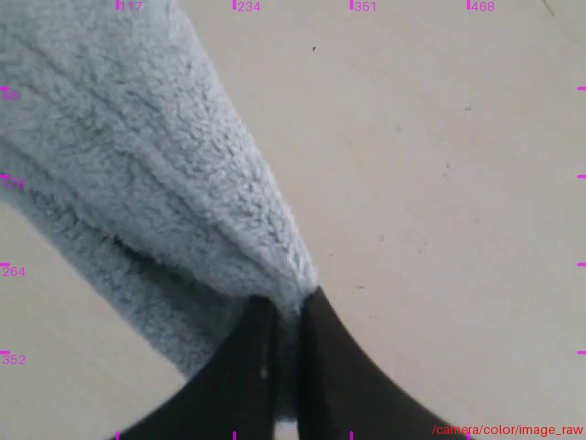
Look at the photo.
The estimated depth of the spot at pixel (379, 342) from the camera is 30 cm.
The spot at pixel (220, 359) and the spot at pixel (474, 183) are 25 cm apart.
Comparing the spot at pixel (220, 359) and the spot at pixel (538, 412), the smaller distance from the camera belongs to the spot at pixel (220, 359).
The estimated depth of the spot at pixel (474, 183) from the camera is 29 cm.
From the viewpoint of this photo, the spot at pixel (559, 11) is 28 cm away.
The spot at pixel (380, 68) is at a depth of 29 cm.
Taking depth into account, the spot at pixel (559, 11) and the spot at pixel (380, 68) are 12 cm apart.
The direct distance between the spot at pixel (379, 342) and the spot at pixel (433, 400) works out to 5 cm.
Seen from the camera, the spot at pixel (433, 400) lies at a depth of 30 cm.
